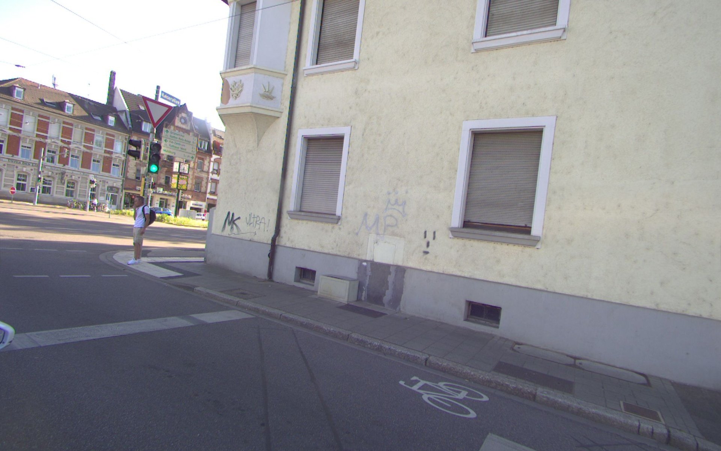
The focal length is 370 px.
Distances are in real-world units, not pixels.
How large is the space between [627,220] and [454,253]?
2.66 m

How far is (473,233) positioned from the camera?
651 cm

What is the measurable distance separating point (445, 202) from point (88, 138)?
59.4 metres

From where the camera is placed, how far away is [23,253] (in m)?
8.88

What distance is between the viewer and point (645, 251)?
536cm

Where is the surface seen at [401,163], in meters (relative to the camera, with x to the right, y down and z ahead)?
(0.80, -1.39, 7.43)

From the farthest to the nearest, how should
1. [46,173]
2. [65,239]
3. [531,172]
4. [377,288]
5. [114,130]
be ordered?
[114,130], [46,173], [65,239], [377,288], [531,172]

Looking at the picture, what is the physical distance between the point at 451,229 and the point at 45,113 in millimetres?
58191

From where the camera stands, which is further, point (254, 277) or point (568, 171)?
point (254, 277)

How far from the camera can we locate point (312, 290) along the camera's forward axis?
8.34 metres

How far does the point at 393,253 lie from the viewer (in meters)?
7.44

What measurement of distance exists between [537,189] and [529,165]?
0.47 m

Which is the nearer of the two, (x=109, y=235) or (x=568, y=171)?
(x=568, y=171)

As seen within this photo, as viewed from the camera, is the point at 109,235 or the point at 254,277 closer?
the point at 254,277

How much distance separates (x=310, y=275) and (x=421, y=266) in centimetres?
287

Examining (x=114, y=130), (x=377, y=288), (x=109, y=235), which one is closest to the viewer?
(x=377, y=288)

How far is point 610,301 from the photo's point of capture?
5.55 m

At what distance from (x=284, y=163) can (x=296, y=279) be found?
8.80ft

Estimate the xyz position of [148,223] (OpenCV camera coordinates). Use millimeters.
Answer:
(-5558, -309, 9656)

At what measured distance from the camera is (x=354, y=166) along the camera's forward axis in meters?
8.04

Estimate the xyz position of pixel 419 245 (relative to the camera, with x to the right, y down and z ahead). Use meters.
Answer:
(1.11, 0.18, 7.17)

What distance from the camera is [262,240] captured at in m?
9.38

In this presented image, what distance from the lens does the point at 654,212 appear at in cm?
533
